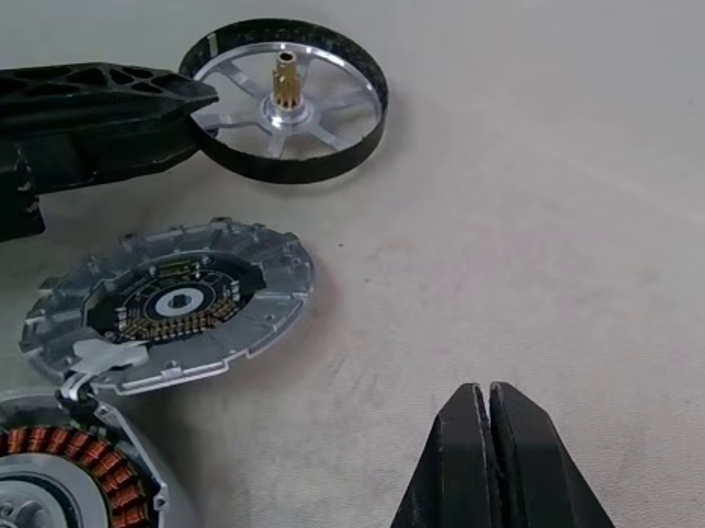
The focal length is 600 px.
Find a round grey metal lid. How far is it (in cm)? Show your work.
Pixel: (159, 313)
Edges: (21, 336), (313, 278)
Apparent size = √((313 - 21)² + (336 - 278)²) = 298 px
True size ≈ 8.7 cm
Distance from the camera = focal length × true size / apparent size = 600 × 8.7 / 298 = 17.5 cm
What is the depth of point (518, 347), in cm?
19.1
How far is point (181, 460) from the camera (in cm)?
17.5
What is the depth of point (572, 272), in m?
0.21
